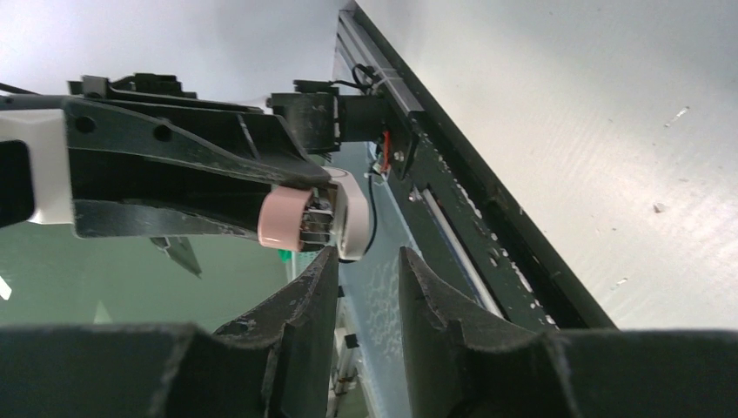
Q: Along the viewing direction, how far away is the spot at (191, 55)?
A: 0.678 m
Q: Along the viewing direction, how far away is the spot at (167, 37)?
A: 0.647 m
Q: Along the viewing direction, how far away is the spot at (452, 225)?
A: 0.388 m
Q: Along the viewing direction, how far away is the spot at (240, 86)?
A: 0.747 m
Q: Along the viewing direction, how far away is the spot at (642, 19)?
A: 0.191 m
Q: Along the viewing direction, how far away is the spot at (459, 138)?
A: 0.369 m
